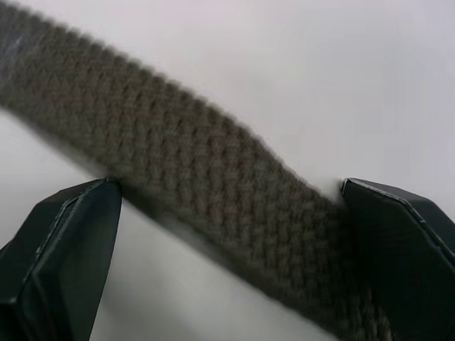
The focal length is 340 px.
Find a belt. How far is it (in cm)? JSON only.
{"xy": [199, 167], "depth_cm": 8.7}
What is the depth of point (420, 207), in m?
0.068
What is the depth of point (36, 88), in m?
0.093
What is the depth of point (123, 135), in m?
0.089
